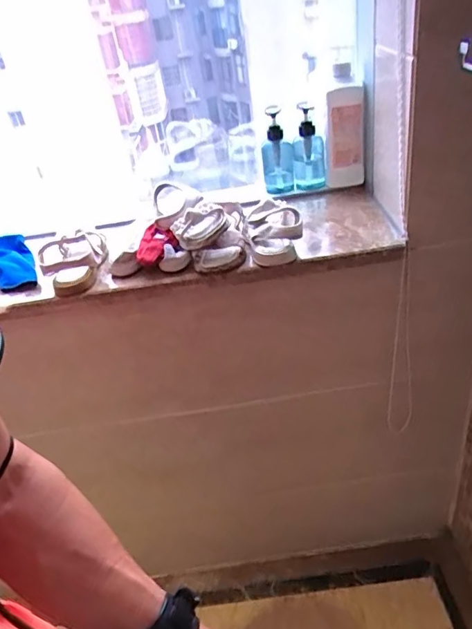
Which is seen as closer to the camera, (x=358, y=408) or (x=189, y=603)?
(x=189, y=603)

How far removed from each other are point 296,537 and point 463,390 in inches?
22.14

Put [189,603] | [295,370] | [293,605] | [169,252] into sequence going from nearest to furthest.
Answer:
[189,603] < [169,252] < [295,370] < [293,605]

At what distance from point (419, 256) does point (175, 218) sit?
14.73 inches

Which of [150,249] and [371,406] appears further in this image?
[371,406]

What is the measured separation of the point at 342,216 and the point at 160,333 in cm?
36.3

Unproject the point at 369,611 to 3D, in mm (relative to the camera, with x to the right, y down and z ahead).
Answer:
(290, 648, 1094)

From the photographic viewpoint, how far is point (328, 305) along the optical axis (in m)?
0.876

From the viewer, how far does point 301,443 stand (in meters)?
1.085

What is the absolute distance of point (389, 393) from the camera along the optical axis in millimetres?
966

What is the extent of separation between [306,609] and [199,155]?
1.006 m

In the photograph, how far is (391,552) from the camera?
1.218 meters

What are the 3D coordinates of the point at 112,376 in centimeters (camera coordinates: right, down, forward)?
(-21.9, 11.0, 88.9)

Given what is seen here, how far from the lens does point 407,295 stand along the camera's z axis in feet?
2.741

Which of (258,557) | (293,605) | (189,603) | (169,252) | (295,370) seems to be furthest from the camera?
(258,557)

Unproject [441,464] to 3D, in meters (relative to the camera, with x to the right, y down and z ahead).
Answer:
(0.440, 0.322, 1.077)

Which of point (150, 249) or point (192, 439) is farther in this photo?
point (192, 439)

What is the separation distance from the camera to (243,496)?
1.145m

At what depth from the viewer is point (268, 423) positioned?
3.444 ft

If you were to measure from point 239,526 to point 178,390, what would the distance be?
1.505ft

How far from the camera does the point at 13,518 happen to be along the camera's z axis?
35.4 centimetres

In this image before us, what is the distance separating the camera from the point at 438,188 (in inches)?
32.13

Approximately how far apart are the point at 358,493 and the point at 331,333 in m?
0.494
